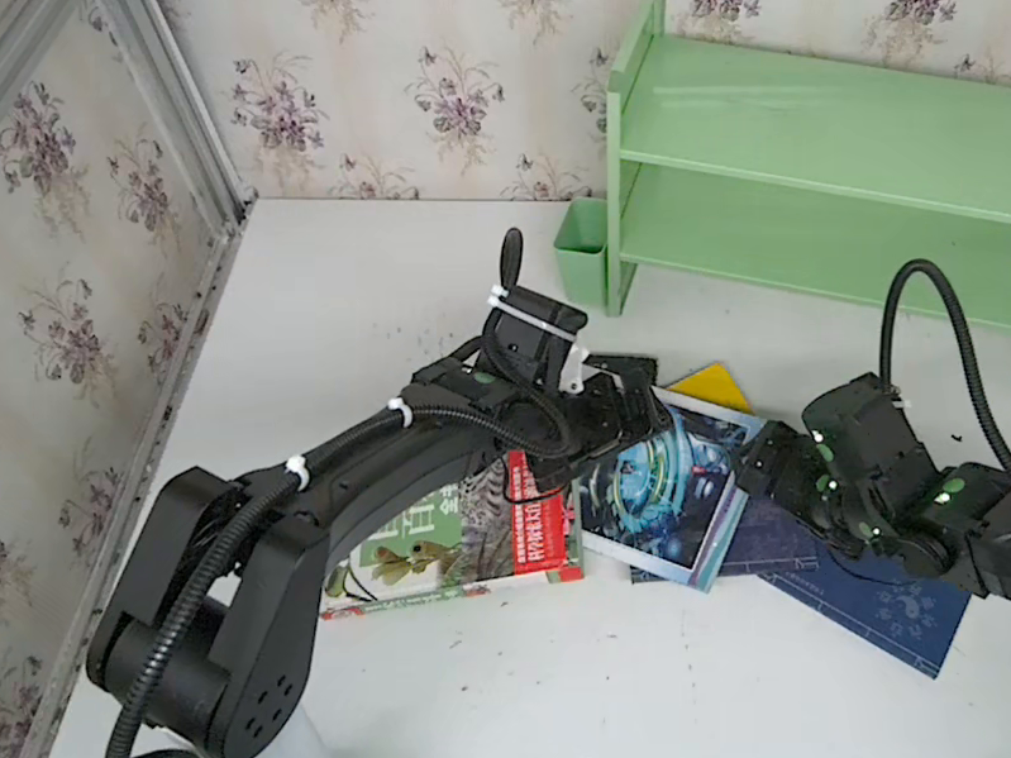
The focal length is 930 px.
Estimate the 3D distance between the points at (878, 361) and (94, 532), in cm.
81.9
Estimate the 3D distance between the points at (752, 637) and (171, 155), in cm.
88.9
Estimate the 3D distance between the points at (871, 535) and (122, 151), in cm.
89.8
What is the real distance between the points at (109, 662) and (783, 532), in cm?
61.1
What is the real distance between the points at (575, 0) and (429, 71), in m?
0.21
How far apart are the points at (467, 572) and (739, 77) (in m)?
0.58
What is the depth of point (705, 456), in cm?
93.1
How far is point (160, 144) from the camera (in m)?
1.11
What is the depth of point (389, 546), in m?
0.89
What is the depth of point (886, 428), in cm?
66.9
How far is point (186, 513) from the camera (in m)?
0.47
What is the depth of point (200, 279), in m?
1.20
